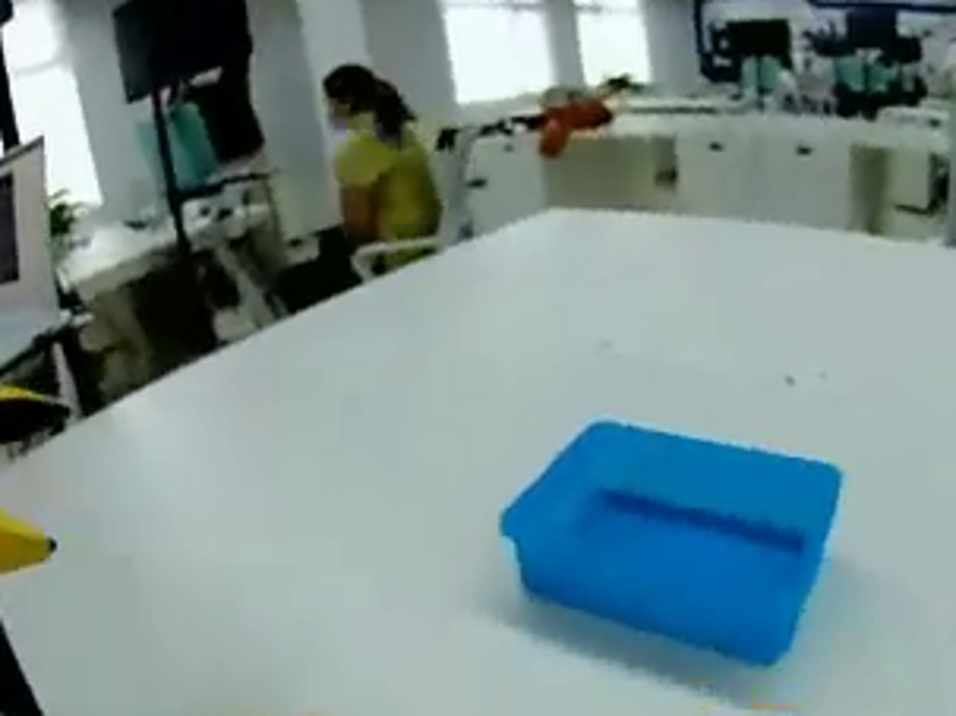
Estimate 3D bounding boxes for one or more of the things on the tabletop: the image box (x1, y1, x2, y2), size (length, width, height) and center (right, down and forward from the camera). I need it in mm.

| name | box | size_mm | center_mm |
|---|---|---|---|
| blue plastic tray | [502, 420, 842, 666] | [170, 128, 52] | [111, 99, 357] |

